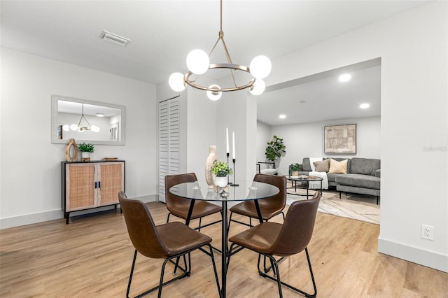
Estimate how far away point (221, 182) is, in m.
1.816
